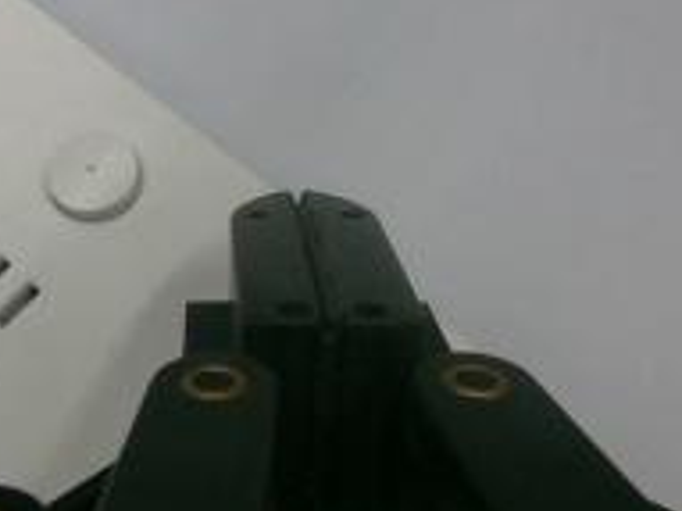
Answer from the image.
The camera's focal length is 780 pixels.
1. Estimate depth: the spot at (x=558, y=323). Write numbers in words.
Six inches
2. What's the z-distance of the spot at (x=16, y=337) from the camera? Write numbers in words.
Four inches
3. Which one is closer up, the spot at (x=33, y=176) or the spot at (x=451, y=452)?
The spot at (x=451, y=452)
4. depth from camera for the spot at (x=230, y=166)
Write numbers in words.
Five inches
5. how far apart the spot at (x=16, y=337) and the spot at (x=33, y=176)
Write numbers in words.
One inch
